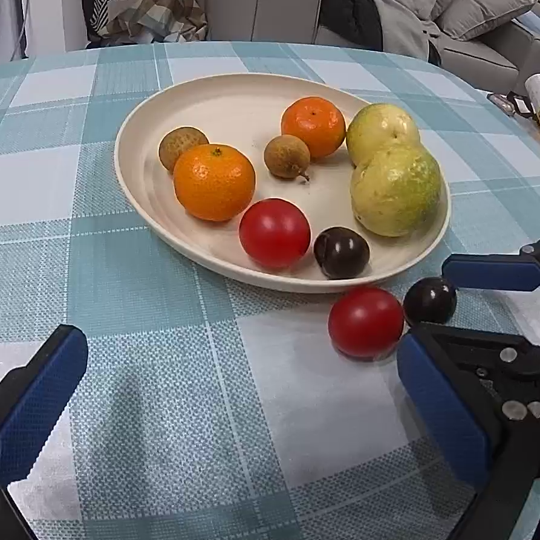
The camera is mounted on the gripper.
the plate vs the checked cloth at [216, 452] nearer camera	the checked cloth
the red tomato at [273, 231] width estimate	0.03 metres
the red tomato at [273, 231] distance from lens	0.16 metres
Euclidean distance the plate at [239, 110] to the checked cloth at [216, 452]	0.22 metres
